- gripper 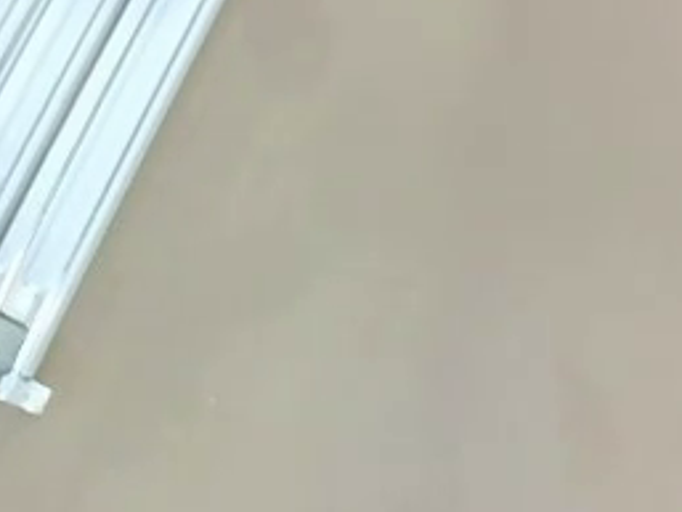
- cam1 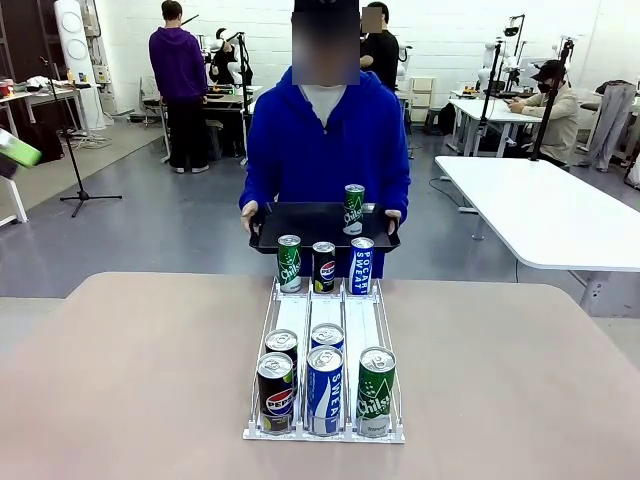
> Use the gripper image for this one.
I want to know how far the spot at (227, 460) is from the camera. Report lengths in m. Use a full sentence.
The camera is separated from the spot at (227, 460) by 0.544 m.
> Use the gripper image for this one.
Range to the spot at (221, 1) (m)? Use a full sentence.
In camera coordinates, the spot at (221, 1) has a depth of 0.645 m.
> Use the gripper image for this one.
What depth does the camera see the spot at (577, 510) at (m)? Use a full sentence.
From where the picture was taken, the spot at (577, 510) is about 0.495 m away.
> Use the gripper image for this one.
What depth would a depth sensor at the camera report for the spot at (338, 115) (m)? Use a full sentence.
The depth of the spot at (338, 115) is 0.598 m.
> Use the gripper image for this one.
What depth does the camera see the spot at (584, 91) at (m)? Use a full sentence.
The distance between the camera and the spot at (584, 91) comes out to 0.568 m.
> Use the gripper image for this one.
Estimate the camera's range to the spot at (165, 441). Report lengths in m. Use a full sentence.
The estimated depth of the spot at (165, 441) from the camera is 0.556 m.
